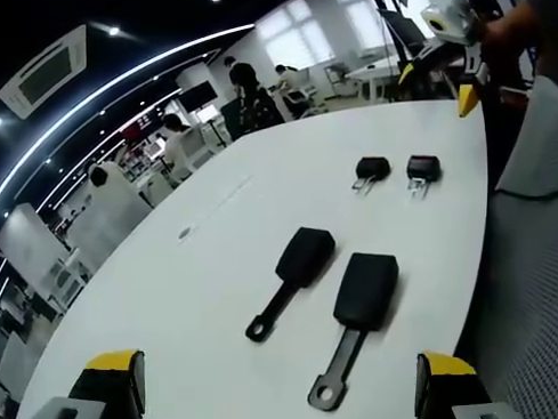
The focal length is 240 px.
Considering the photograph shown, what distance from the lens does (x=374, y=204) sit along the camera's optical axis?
1.123 feet

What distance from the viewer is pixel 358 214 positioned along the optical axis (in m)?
0.343

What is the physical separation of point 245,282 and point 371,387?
23.2 centimetres

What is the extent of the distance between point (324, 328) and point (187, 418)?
0.658 ft

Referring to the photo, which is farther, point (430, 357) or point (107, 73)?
point (107, 73)

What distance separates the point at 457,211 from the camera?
9.90 inches

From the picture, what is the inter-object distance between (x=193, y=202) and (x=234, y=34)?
6000 mm

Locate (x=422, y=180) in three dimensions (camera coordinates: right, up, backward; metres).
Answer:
(0.220, 0.050, -0.324)

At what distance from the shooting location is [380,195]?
353 millimetres

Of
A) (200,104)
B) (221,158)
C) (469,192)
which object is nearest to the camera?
(469,192)

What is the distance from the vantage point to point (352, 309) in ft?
0.659

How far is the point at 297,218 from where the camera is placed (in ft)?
1.348

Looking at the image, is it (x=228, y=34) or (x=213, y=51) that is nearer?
(x=228, y=34)

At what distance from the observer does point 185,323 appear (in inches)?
12.92

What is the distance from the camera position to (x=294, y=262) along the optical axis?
0.942ft

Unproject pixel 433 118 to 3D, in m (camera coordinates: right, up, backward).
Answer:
(0.379, 0.240, -0.486)

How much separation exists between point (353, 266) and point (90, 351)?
645mm

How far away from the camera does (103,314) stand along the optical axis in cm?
50.3

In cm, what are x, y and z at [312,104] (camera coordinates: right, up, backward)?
(54.7, 178.4, -379.6)

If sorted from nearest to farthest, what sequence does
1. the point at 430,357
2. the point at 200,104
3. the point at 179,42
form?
1. the point at 430,357
2. the point at 200,104
3. the point at 179,42

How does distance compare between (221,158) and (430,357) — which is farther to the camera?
(221,158)

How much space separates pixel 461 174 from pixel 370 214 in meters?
0.170

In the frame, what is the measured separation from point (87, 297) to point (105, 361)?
3.166ft
